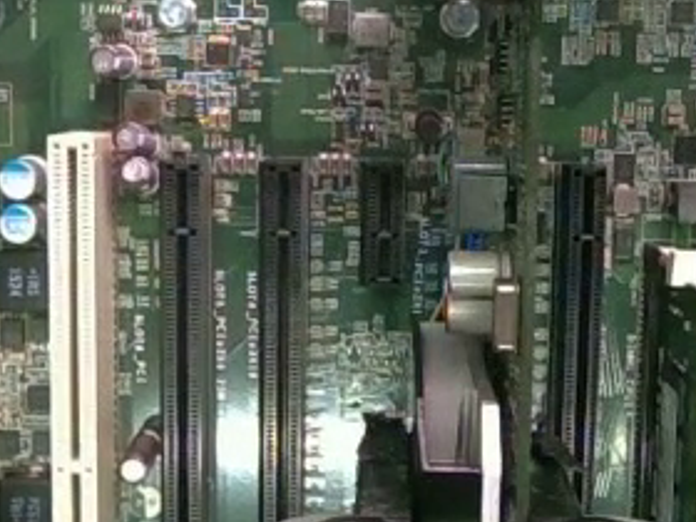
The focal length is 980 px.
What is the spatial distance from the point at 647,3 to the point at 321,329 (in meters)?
0.097

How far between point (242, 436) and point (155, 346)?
1.05 inches

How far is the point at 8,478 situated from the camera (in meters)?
0.217

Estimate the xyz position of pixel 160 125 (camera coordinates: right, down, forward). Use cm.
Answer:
(-3.9, -2.8, 20.4)

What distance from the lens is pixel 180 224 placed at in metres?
0.207

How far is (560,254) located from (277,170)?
0.203ft

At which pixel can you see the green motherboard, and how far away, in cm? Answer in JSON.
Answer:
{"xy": [292, 70], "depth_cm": 20.2}

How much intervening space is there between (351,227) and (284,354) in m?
0.031

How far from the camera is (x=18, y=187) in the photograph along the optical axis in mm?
202

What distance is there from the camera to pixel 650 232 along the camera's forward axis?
205 mm

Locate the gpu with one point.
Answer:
[463,403]

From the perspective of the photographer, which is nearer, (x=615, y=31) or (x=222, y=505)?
(x=615, y=31)

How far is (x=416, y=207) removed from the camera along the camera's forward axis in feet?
0.676

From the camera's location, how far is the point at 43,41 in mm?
202

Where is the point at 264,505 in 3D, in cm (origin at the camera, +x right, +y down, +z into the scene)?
(-1.7, 5.2, 21.8)

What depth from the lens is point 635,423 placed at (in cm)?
21.2

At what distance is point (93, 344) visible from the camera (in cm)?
20.3
